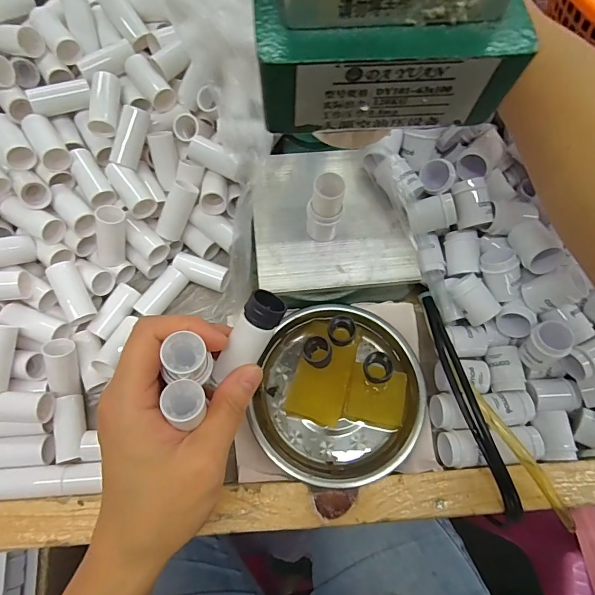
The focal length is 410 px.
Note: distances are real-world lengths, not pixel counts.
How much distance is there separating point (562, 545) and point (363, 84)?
0.606 m

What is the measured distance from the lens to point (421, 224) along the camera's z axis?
1.004ft

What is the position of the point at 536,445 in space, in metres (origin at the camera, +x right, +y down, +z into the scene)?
(0.170, 0.106, 0.292)

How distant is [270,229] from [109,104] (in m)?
0.162

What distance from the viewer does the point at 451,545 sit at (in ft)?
1.303

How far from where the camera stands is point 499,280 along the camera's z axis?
30.9 cm

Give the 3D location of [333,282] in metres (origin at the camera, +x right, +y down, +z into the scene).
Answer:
(0.027, -0.011, 0.304)

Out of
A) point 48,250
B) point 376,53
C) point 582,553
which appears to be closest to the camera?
point 376,53

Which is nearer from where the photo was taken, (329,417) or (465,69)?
(465,69)

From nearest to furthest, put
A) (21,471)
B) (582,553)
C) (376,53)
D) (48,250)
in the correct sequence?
(376,53)
(21,471)
(48,250)
(582,553)

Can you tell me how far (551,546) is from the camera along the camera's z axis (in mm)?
511

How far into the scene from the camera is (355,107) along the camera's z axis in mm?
152

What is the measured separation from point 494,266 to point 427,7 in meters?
0.213

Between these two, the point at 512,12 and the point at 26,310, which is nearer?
the point at 512,12

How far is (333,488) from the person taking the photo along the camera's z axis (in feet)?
0.930

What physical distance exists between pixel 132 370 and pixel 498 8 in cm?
20.3

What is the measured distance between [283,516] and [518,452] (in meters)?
0.163

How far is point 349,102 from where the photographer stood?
15.0 centimetres

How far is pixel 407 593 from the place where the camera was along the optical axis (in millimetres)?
365

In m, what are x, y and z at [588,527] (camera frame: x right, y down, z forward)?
(0.354, 0.280, 0.498)

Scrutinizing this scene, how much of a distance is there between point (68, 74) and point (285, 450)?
1.121 feet

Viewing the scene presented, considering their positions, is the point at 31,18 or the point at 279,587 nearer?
the point at 31,18

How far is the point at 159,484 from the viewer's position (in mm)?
189
